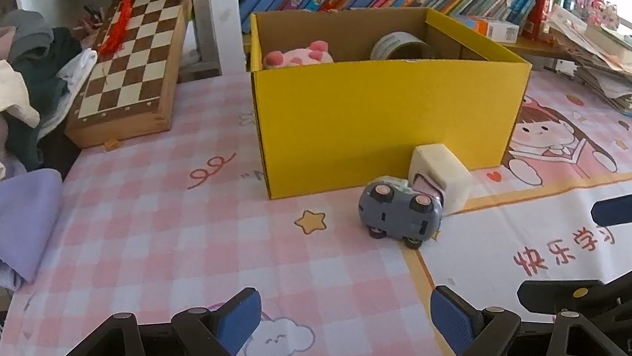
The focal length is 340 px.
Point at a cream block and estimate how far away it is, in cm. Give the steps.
Position in the image: (439, 171)
Endpoints: (413, 151), (467, 201)
Apparent span = √((467 − 413)² + (201 − 151)²) = 74 px
Real span ≈ 6.1 cm
Depth = focal length × real span ÷ apparent span = 340 × 6.1 ÷ 74 = 28.0 cm
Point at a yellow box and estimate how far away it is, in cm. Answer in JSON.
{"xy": [387, 121], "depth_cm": 26.4}
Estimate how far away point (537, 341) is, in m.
0.082
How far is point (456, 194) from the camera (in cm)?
26.7
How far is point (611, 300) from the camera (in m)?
0.104
